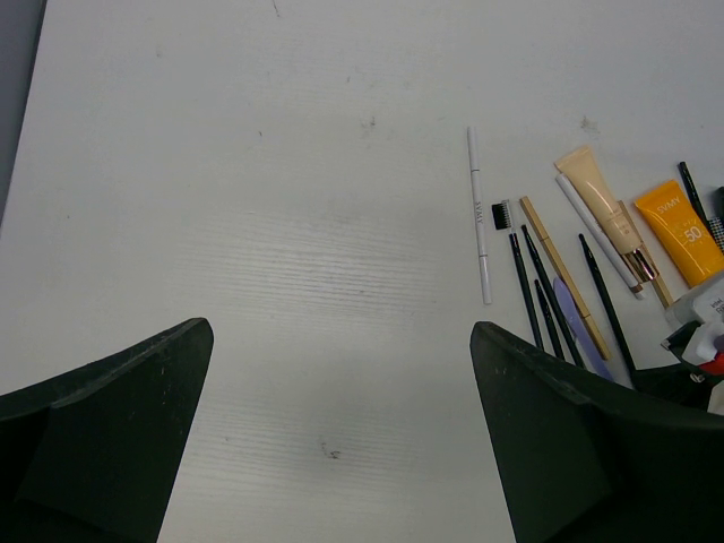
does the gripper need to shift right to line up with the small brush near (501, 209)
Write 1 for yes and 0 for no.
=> 1
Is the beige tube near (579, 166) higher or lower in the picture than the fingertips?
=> Higher.
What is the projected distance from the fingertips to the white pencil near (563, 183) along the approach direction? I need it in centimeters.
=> 22.2 cm.
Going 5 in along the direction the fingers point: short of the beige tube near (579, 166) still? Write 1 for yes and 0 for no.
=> 1
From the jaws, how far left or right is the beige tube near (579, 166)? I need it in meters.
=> 0.193 m to the right.
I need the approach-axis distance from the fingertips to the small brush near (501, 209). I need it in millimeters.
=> 201 mm.
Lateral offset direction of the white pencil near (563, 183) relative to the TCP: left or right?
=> Right.
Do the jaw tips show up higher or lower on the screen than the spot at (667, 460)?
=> Higher.
